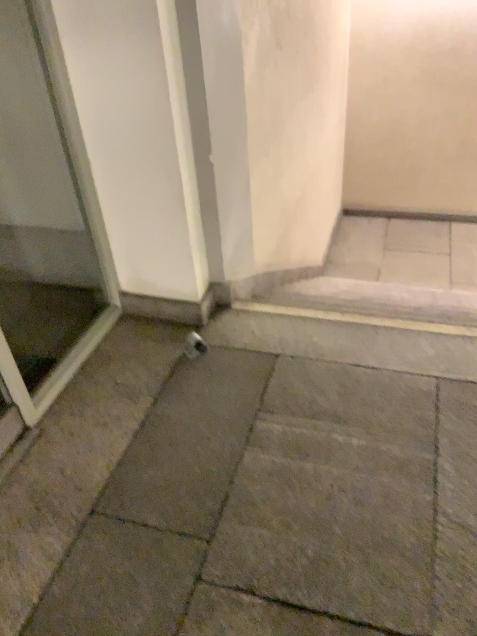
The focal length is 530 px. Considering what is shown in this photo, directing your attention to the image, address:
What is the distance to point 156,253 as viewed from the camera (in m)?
2.04

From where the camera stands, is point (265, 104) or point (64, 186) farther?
point (265, 104)

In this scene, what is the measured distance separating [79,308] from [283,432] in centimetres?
116

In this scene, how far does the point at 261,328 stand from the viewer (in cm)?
215

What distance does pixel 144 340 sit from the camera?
215 centimetres

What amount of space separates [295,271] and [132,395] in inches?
85.3

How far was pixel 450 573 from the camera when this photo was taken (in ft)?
4.25

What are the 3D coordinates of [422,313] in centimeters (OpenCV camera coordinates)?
(90, 1, 258)

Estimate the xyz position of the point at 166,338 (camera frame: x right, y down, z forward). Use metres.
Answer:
(-0.29, 0.11, 2.16)

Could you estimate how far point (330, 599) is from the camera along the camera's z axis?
1270 mm

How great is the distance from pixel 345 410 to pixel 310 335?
0.40 metres

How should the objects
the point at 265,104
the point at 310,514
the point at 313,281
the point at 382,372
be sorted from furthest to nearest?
the point at 313,281 → the point at 265,104 → the point at 382,372 → the point at 310,514

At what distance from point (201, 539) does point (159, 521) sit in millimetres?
134

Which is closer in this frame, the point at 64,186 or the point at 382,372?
the point at 382,372

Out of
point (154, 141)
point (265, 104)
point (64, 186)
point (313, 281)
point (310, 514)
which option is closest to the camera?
point (310, 514)

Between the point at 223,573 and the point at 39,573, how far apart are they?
48 cm

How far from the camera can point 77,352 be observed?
2080 millimetres

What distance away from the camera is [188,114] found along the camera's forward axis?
5.84ft

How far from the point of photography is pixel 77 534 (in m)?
1.47

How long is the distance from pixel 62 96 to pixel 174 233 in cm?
58

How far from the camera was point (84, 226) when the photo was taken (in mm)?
2119

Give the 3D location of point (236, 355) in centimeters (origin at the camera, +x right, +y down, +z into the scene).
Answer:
(-1, 17, 204)

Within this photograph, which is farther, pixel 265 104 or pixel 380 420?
pixel 265 104
